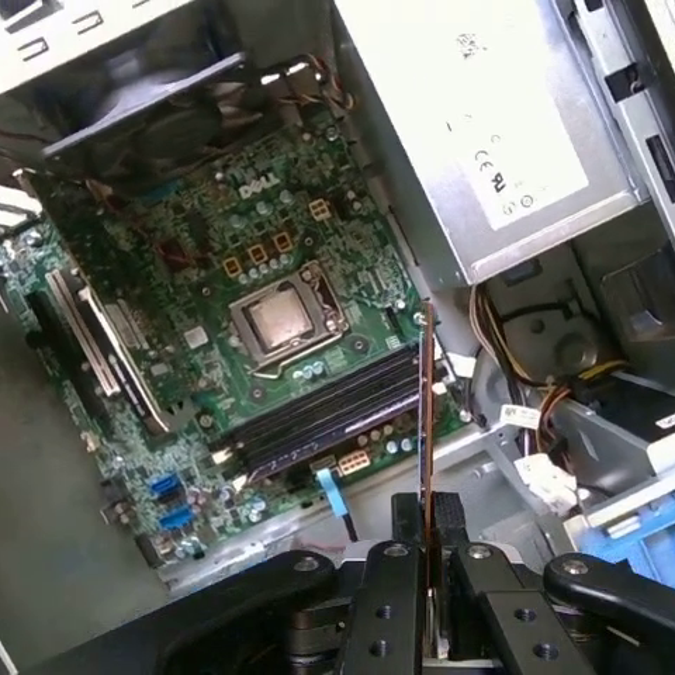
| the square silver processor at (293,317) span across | 2.7 inches |
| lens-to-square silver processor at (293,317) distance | 14.3 inches |
